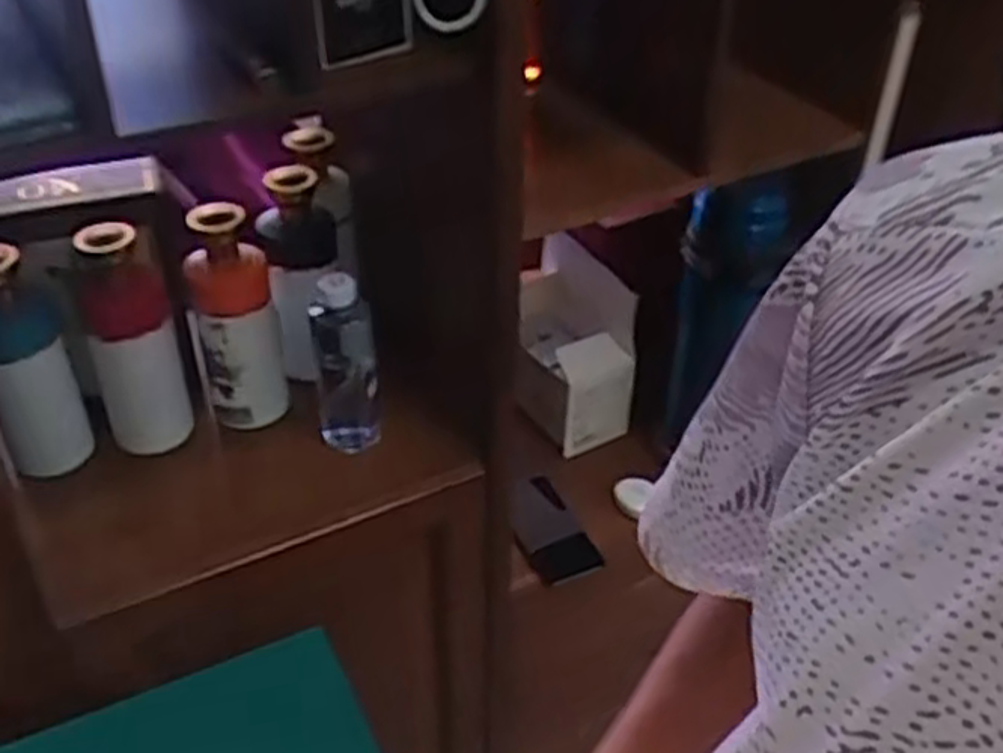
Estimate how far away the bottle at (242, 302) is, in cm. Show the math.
Edge pixels: (212, 201), (257, 429)
Physical size: about 22.2 cm
Apparent size = sqrt((257 - 212)^2 + (429 - 201)^2) = 232 px
Focal length: about 1030 px
Depth = focal length * physical size / apparent size = 1030 * 22.2 / 232 = 98.6 cm
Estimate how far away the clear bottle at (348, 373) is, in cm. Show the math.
Edge pixels: (333, 270), (354, 453)
Physical size: about 17.6 cm
Apparent size = sqrt((354 - 333)^2 + (453 - 270)^2) = 184 px
Depth = focal length * physical size / apparent size = 1030 * 17.6 / 184 = 98.5 cm
